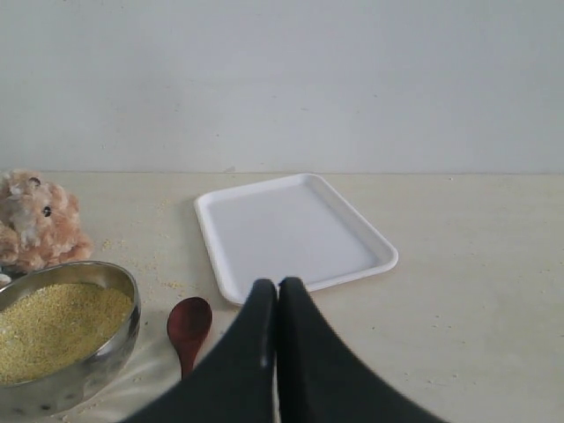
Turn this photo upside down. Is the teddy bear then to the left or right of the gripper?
Right
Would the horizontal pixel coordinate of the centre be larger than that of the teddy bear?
Yes
